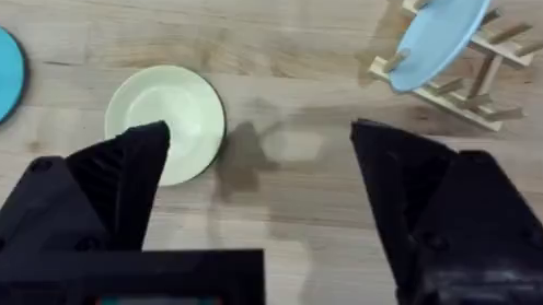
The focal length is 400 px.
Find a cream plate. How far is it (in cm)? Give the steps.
Location: (163, 93)
Edges: (125, 81), (213, 159)
Size in pixels = √((213 - 125)² + (159 - 81)²) = 118 px
Actual size ≈ 11.7 cm
Depth = focal length × actual size / size in pixels = 400 × 11.7 / 118 = 39.7 cm
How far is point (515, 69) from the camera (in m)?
0.379
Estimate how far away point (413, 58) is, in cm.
33.7
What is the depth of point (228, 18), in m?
0.398
